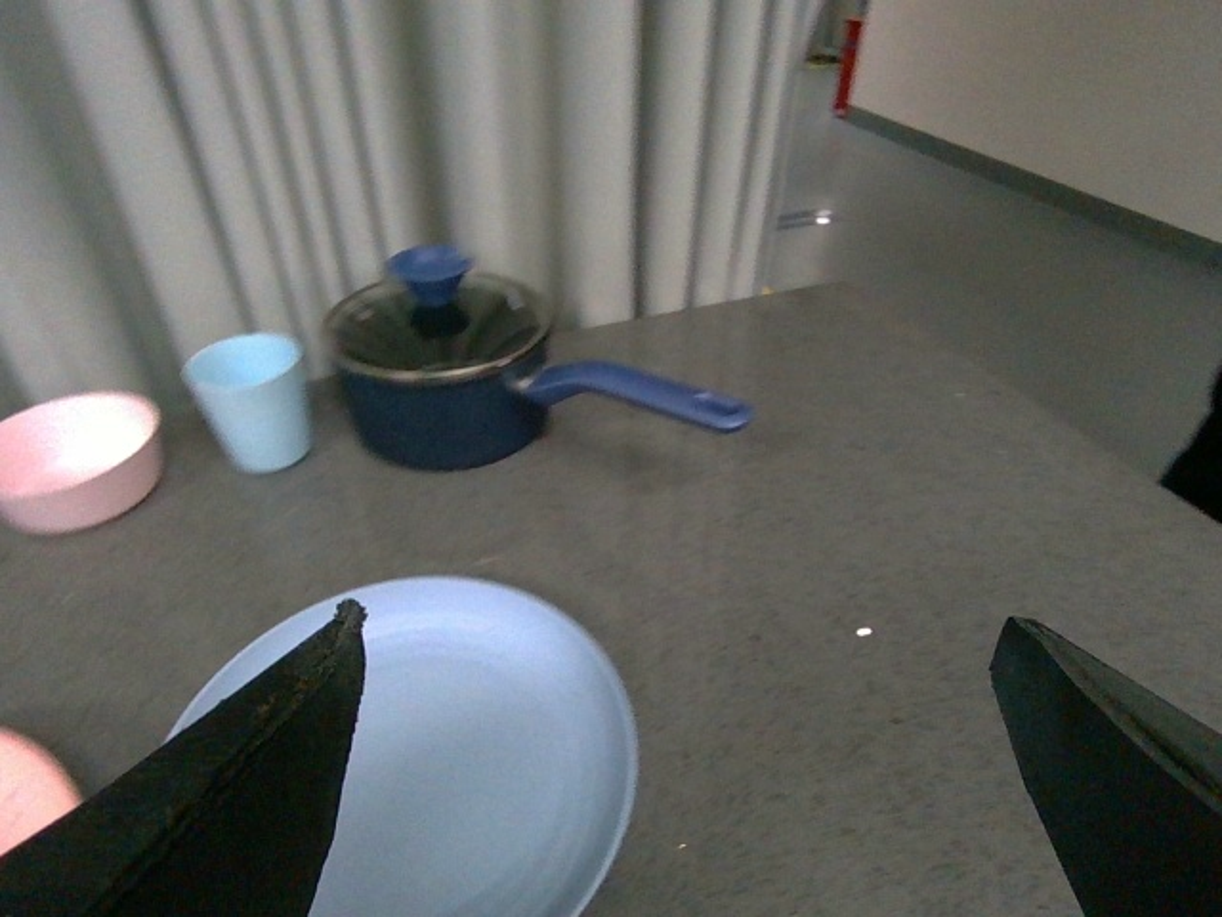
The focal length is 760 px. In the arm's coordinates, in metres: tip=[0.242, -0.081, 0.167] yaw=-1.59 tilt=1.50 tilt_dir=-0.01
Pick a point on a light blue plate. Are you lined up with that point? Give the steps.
Light blue plate: at (489, 784)
Where the gripper would land, going straight down: below the picture
Offset right in the picture ≈ -0.074 m
Offset up in the picture ≈ 0.144 m
Picture right, in the arm's axes = (cos(yaw), sin(yaw)) = (cos(-1.59), sin(-1.59)) = (-0.019, -1.000)
Picture up, in the arm's axes = (-sin(yaw), cos(yaw)) = (1.000, -0.019)
Move = offset right * picture right + offset up * picture up = -0.074 * (-0.019, -1.000) + 0.144 * (1.000, -0.019) = (0.145, 0.071) m
Goal = tip + move = (0.242, -0.081) + (0.145, 0.071) = (0.387, -0.010) m
Length of the move = sqrt(0.145^2 + 0.071^2) = 0.161 m
Lined up (within 0.02 m)? 0.161 >= 0.02, so no
